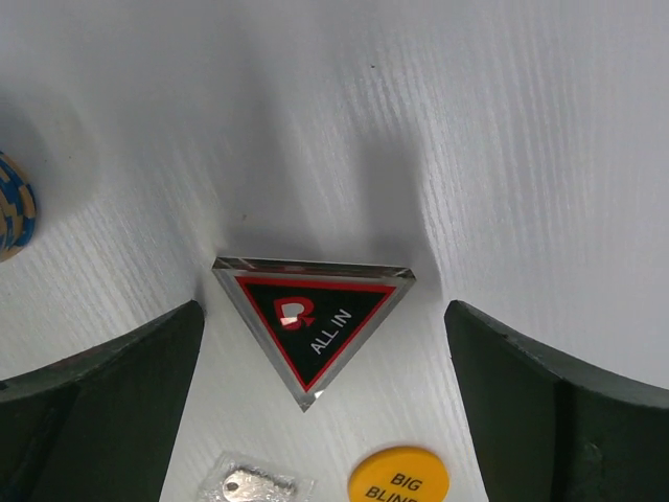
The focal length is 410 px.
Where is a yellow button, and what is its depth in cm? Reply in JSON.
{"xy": [402, 473], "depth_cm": 19.0}
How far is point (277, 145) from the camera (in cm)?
13.0
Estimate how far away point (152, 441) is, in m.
0.11
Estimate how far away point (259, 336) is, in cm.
15.1
